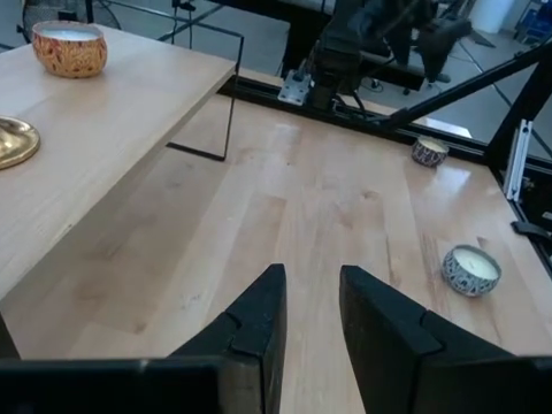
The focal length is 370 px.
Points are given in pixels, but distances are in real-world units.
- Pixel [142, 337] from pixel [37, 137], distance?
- around 182 millimetres
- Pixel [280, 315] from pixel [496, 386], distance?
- around 45 millimetres
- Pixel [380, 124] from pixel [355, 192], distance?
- around 238 millimetres
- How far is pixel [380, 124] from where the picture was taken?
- around 744 millimetres
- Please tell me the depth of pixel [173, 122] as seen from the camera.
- around 325 millimetres
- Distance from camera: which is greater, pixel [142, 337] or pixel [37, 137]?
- pixel [142, 337]
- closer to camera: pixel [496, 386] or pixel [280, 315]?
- pixel [496, 386]
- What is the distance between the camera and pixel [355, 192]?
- around 572 millimetres
